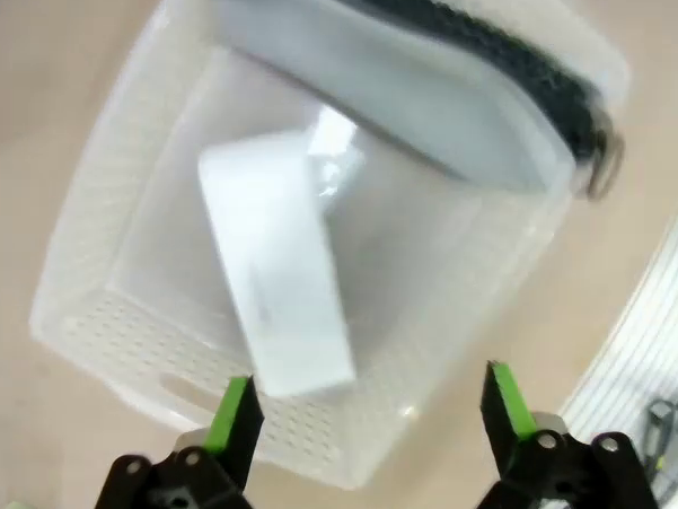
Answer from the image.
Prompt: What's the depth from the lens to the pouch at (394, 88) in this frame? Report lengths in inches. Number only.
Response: 6.8

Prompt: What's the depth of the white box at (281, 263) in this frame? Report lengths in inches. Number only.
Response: 7.4

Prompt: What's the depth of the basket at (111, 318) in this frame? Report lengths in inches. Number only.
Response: 8.9

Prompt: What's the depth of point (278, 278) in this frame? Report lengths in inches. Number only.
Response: 7.4

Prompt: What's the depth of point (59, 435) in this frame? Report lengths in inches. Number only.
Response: 10.9

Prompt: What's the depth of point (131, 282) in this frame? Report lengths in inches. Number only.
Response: 9.9

